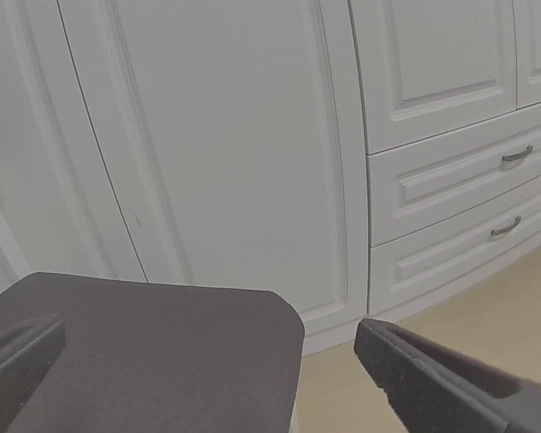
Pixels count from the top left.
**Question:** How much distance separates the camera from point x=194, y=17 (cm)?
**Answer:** 35.9 centimeters

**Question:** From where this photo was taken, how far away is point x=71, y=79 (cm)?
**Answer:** 34.6 centimeters

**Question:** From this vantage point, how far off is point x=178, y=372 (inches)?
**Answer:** 8.8 inches

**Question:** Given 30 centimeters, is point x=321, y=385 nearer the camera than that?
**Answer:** no

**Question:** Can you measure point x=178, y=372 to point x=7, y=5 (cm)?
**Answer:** 47.5 centimeters

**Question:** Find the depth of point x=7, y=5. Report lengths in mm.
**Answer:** 273 millimeters

